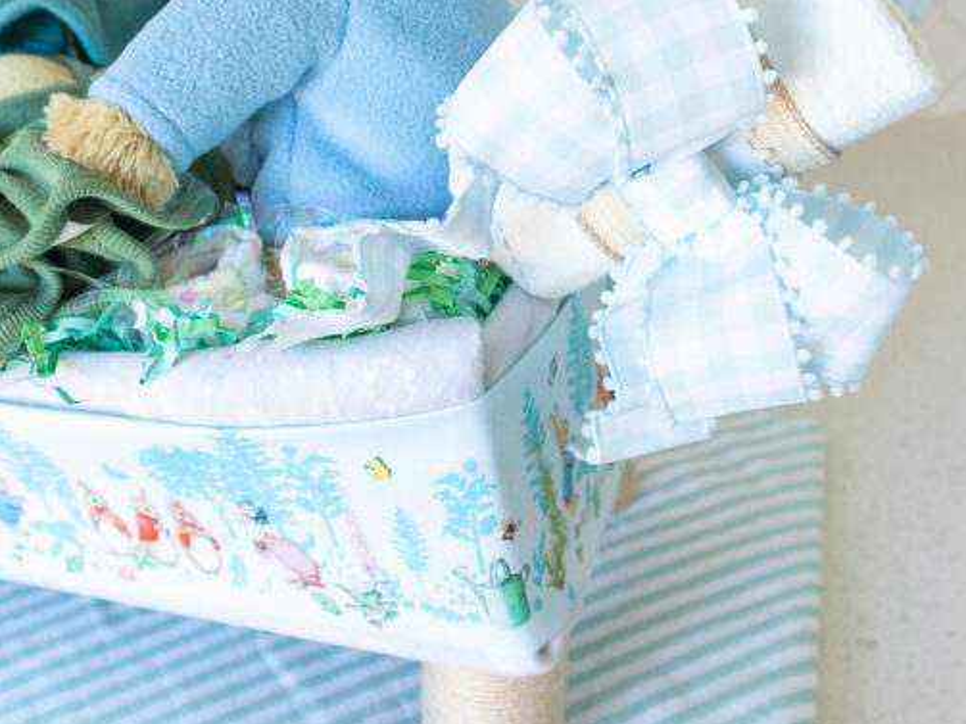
Does a 1 inch opening suffice to grasp the gingham fabric bow loop at pixel (740, 306) across its width? No
Say how far the light blue gingham bow at pixel (701, 225) is from the gingham fabric bow loop at pixel (740, 306). Report lengths in inches. Roughly is fine. Write numbers in words. One inch
Which is more close to camera, the jacket sleeve or the rolled washcloth at pixel (836, 41)? The rolled washcloth
What distance is there between the jacket sleeve at pixel (233, 39) and the rolled washcloth at pixel (836, 41) in inches? Roughly is fine. Write numbers in words. Seven inches
What's the camera depth reading for the gingham fabric bow loop at pixel (740, 306) in inches? Roughly is fine. Write numbers in words. Twenty-two inches
